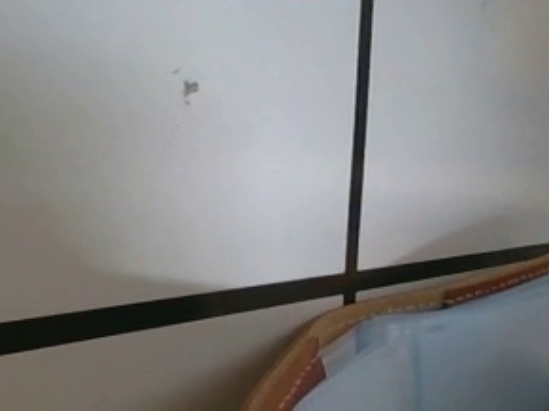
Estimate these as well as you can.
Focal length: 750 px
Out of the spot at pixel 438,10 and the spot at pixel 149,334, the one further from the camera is the spot at pixel 438,10.
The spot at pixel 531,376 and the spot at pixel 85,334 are 5.2 inches apart.
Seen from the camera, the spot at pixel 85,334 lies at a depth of 3.7 inches.
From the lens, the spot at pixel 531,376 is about 7.4 inches away.
